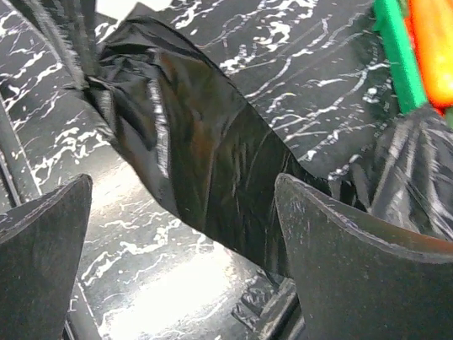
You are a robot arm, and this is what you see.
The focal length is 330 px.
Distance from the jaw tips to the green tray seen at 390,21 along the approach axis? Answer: About 23.4 cm.
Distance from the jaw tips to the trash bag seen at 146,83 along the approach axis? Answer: About 6.4 cm.
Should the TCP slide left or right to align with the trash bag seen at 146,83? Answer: Left.
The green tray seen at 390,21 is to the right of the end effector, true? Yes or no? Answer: Yes.
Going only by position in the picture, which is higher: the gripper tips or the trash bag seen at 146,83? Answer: The trash bag seen at 146,83.
